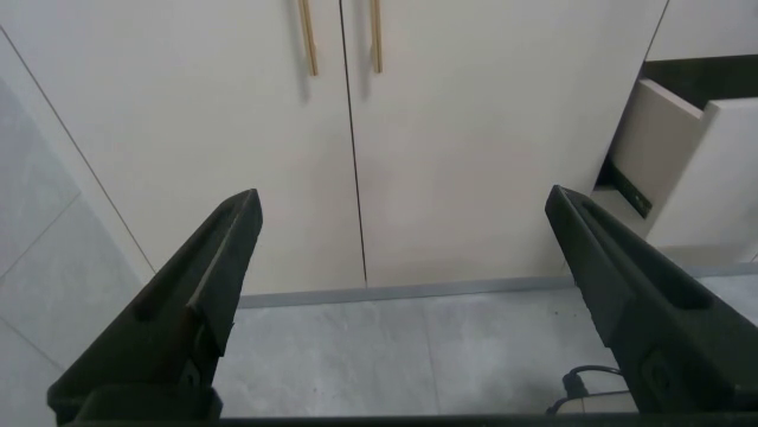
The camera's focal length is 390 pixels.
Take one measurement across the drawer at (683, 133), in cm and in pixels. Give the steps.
True size ~ 26.7 cm
Opposite edges: (683, 61), (683, 246)
Size in the image = 246 - 61 = 185 px
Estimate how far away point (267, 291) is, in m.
0.797
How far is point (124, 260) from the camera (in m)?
0.714
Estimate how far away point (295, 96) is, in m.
0.541
